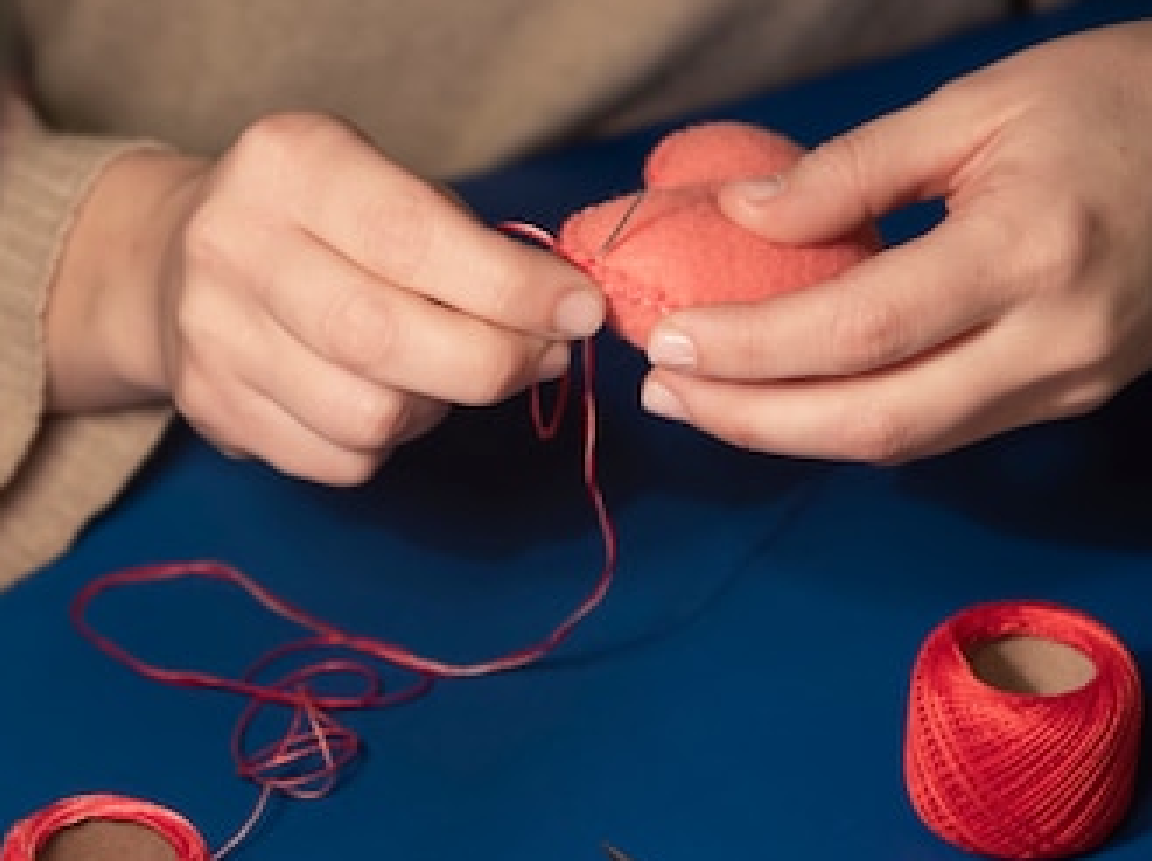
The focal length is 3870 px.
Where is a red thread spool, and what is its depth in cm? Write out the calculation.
Position in the image: (1024, 729)
Endpoints: (1020, 859), (1024, 603)
Apparent span = √((1024 - 1020)² + (859 - 603)²) = 256 px
True span ≈ 5.1 cm
Depth = focal length · true span / apparent span = 3870 · 5.1 / 256 = 77.1 cm
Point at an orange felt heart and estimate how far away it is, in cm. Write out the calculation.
Position in the image: (695, 232)
Endpoints: (561, 253), (877, 229)
Apparent span = √((877 - 561)² + (253 - 229)²) = 317 px
True span ≈ 6.6 cm
Depth = focal length · true span / apparent span = 3870 · 6.6 / 317 = 80.6 cm
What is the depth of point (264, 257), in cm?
80.9
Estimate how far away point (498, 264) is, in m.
0.783
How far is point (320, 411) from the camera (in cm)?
81.6
